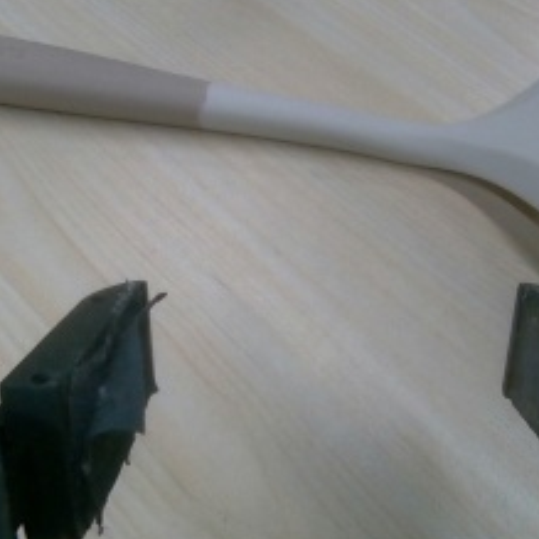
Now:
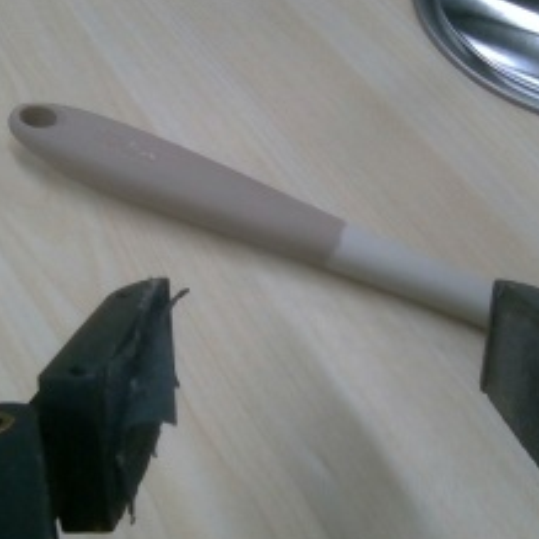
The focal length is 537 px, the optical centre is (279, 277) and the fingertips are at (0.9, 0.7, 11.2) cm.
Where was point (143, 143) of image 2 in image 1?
[7, 46]
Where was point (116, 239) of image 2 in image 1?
[3, 141]
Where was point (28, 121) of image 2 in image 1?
out of view
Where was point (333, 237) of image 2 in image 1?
[201, 96]
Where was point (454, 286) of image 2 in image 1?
[321, 120]
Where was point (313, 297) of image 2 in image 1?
[194, 155]
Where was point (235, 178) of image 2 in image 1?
[102, 61]
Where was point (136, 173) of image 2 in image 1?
[7, 72]
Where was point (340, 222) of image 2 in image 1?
[204, 82]
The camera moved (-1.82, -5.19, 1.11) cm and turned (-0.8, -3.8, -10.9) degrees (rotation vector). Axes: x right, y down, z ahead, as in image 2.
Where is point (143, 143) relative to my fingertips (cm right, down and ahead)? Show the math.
In image 1: (7, 46)
Lens distortion: small
Corrected for the turn = (7, 46) rotated by (0.8, 3.8, 10.9) degrees = (96, 1)
Parallax in y = 1 - 143 = -142 px
Pixels from centre = 1 - 277 = -276 px
Depth = (focal length * move down - pixels from centre * move ahead) / parallax = (537 * (-5.19) - (-276) * 1.11) / (-142) = (-2787.03 - (-306.36)) / (-142) = -2480.67 / (-142) = 17.5 cm
Right of the camera = (x - centre x) * depth / focal length = (143 - 279) * 17.5 / 537 = -4.4 cm
Down from the camera = (y - centre y) * depth / focal length = (143 - 277) * 17.5 / 537 = -4.4 cm
From the fingertips = (right, down, depth) - fingertips = (-4.4, -4.4, 17.5) - (0.9, 0.7, 11.2) = (-5.3, -5.1, 6.3) cm
If I closed now, would that point be between the fingertips? no
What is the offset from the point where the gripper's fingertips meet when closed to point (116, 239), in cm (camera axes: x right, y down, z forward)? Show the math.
In image 1: (3, 141)
Lens distortion: small
Corrected for the turn = (3, 141) rotated by (0.8, 3.8, 10.9) degrees = (76, 92)
Parallax in y = 92 - 239 = -147 px
Pixels from centre = 92 - 277 = -185 px
Depth = (focal length * move down - pixels from centre * move ahead) / parallax = (537 * (-5.19) - (-185) * 1.11) / (-147) = (-2787.03 - (-205.35)) / (-147) = -2581.68 / (-147) = 17.6 cm
Right of the camera = (x - centre x) * depth / focal length = (116 - 279) * 17.6 / 537 = -5.3 cm
Down from the camera = (y - centre y) * depth / focal length = (239 - 277) * 17.6 / 537 = -1.2 cm
From the fingertips = (right, down, depth) - fingertips = (-5.3, -1.2, 17.6) - (0.9, 0.7, 11.2) = (-6.2, -1.9, 6.4) cm
If I closed now, would that point be between the fingertips? no
